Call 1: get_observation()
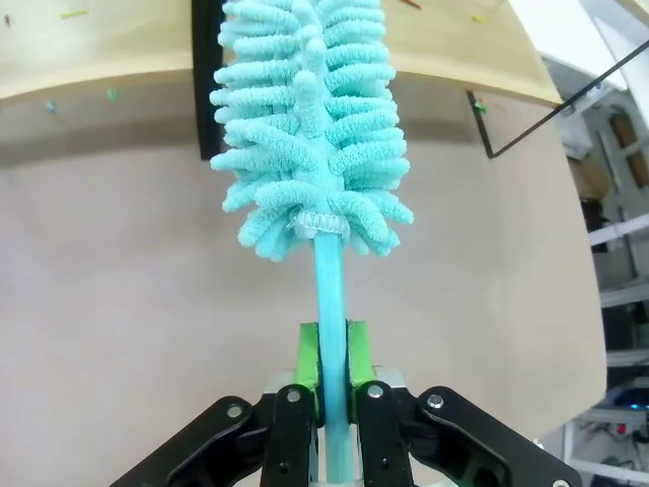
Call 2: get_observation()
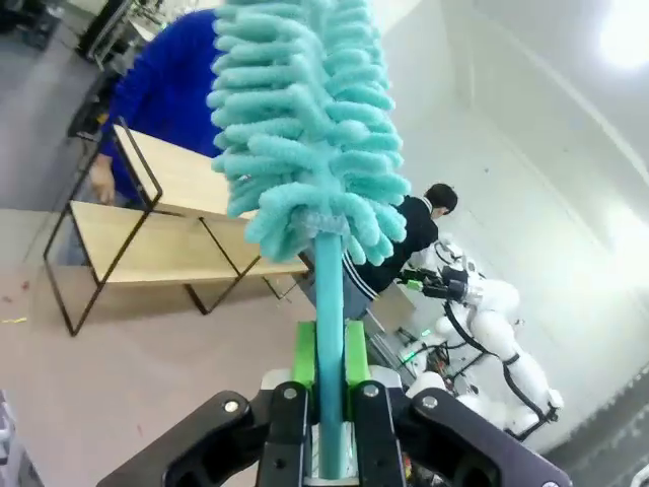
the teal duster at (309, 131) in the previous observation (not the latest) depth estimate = 5 in.
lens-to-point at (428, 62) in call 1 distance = 12 in.
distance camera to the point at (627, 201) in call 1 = 75 in.
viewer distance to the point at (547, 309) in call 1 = 19 in.
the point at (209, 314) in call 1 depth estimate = 15 in.
